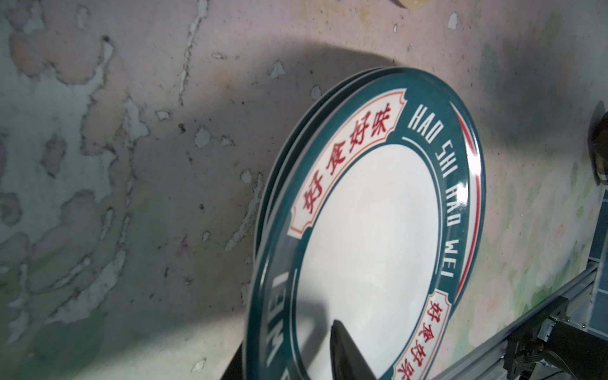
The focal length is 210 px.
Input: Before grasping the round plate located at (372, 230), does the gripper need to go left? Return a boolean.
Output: false
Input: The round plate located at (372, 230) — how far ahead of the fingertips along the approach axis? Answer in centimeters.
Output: 4.0
